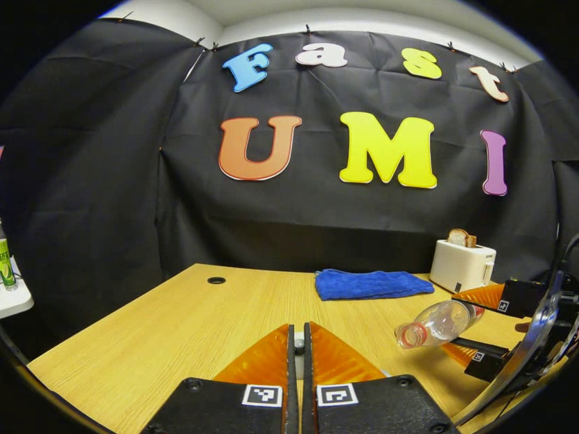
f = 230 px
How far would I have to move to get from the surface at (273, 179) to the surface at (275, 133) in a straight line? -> 19.3 cm
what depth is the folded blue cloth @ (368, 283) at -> 51.7 cm
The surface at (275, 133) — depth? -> 70.1 cm
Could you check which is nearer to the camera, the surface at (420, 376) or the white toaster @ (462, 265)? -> The surface at (420, 376)
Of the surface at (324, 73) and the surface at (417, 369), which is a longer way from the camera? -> The surface at (324, 73)
